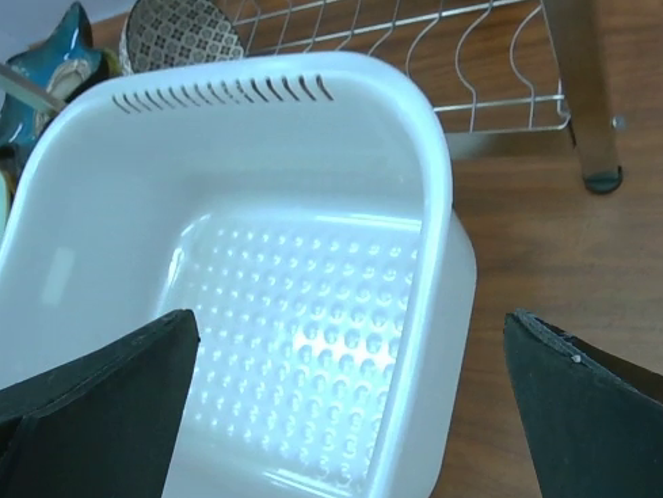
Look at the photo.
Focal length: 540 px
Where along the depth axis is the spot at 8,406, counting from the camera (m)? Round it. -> The picture puts the spot at 8,406 at a depth of 0.08 m.
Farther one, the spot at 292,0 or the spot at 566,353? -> Checking the spot at 292,0 against the spot at 566,353, the farther from the camera turns out to be the spot at 292,0.
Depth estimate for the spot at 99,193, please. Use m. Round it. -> In camera coordinates, the spot at 99,193 has a depth of 0.44 m.
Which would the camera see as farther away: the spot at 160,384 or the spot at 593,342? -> For the spot at 160,384 versus the spot at 593,342, the deeper object is the spot at 593,342.
